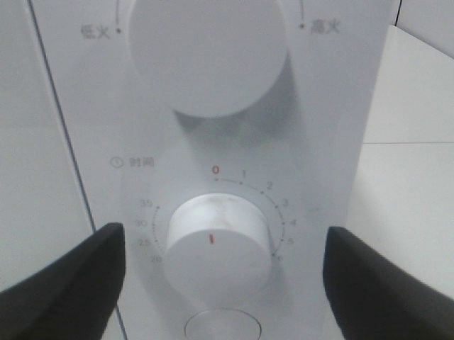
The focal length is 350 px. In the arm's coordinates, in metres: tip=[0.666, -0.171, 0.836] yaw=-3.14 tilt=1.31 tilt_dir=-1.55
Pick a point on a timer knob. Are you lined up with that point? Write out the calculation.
Timer knob: at (220, 251)
Where the gripper would land if lowered straight down: (228, 249)
Offset right in the image ≈ -0.002 m
Offset up in the image ≈ -0.004 m
Image right, in the arm's axes = (cos(yaw), sin(yaw)) = (cos(-3.14), sin(-3.14)) = (-1.000, -0.002)
Image up, in the arm's axes = (-sin(yaw), cos(yaw)) = (0.002, -1.000)
Move = offset right × image right + offset up × image up = -0.002 × (-1.000, -0.002) + (-0.004) × (0.002, -1.000) = (0.002, 0.004) m
New position = tip + move = (0.666, -0.171) + (0.002, 0.004) = (0.668, -0.167) m
Distance to move = √(0.002² + 0.004²) = 0.004 m
Lined up (within 0.02 m)? 0.004 < 0.02, so yes
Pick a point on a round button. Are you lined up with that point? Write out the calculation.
Round button: at (222, 326)
Where the gripper would land if lowered straight down: (228, 249)
Offset right in the image ≈ -0.005 m
Offset up in the image ≈ 0.007 m (as if seen from straight overhead; perspective puts the point's pixel below the landing spot)
Image right, in the arm's axes = (cos(yaw), sin(yaw)) = (cos(-3.14), sin(-3.14)) = (-1.000, -0.002)
Image up, in the arm's axes = (-sin(yaw), cos(yaw)) = (0.002, -1.000)
Move = offset right × image right + offset up × image up = -0.005 × (-1.000, -0.002) + 0.007 × (0.002, -1.000) = (0.005, -0.007) m
New position = tip + move = (0.666, -0.171) + (0.005, -0.007) = (0.671, -0.178) m
Distance to move = √(0.005² + (-0.007)²) = 0.009 m
Lined up (within 0.02 m)? 0.009 < 0.02, so yes
